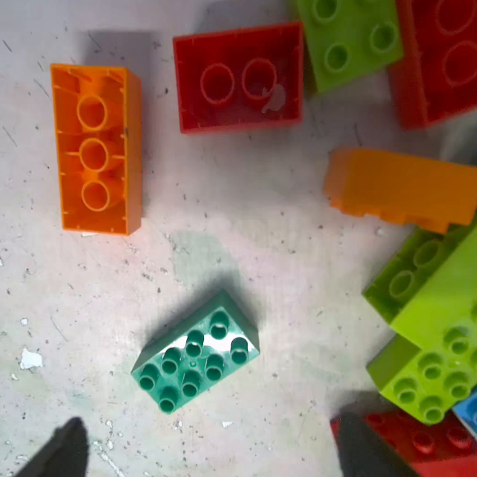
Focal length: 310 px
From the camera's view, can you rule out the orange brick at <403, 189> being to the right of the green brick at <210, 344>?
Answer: no
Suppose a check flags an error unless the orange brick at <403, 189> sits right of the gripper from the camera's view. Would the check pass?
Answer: yes
